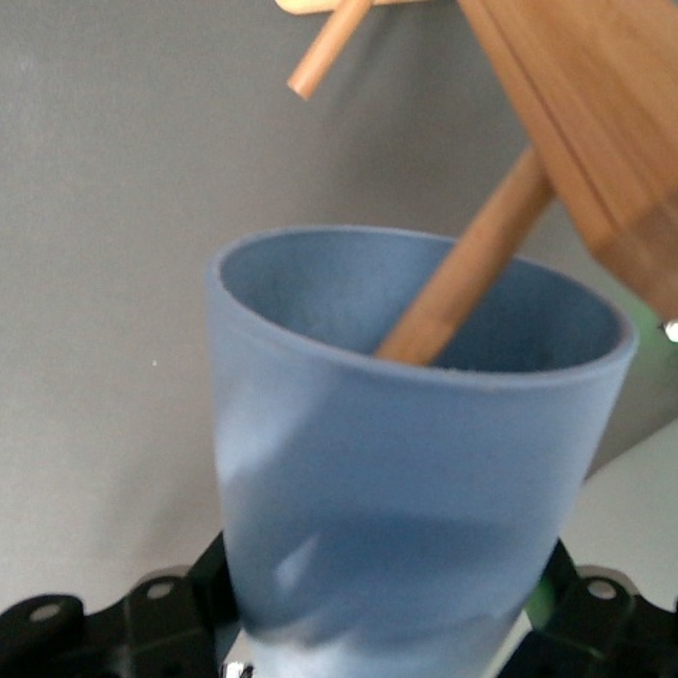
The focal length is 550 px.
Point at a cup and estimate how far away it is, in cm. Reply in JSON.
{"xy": [413, 495], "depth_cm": 7.8}
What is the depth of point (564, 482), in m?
0.10
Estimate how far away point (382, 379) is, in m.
0.07
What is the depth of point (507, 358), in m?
0.14
